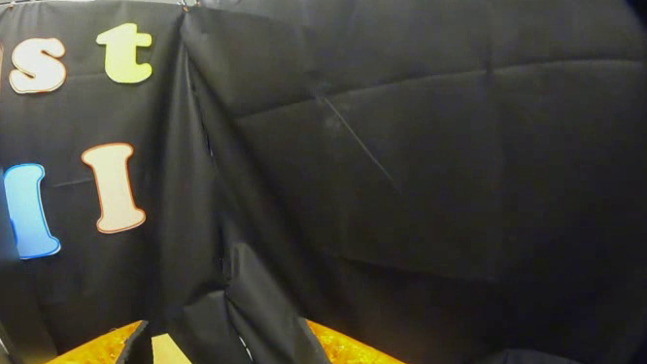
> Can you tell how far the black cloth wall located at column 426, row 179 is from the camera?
46.6 centimeters.
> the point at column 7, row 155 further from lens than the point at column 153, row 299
No.
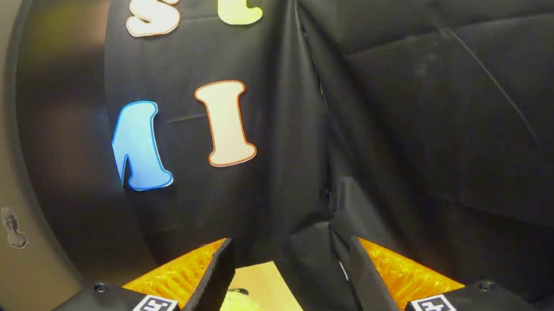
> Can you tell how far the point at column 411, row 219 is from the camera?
53.1 centimeters.
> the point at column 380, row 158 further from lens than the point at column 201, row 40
No.
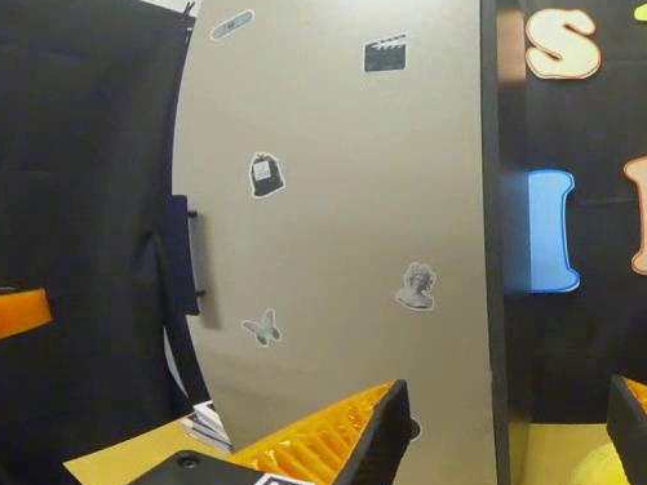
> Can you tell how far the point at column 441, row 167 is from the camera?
35.1 centimeters.
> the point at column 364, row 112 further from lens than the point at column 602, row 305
No.
